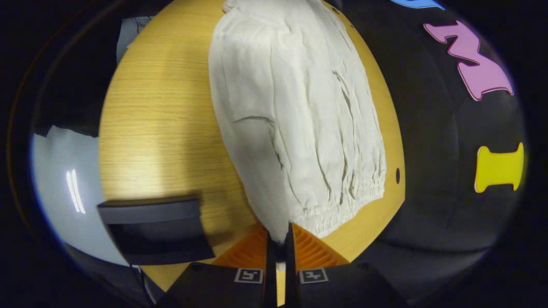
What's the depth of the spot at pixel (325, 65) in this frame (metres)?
0.21 metres.
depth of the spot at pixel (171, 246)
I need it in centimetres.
9 centimetres.
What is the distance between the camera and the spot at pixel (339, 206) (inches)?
8 inches.
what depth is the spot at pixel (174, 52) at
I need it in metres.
0.11 metres.
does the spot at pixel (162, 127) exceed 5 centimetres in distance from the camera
Yes.
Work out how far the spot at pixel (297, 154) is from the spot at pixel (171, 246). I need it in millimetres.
149 millimetres.
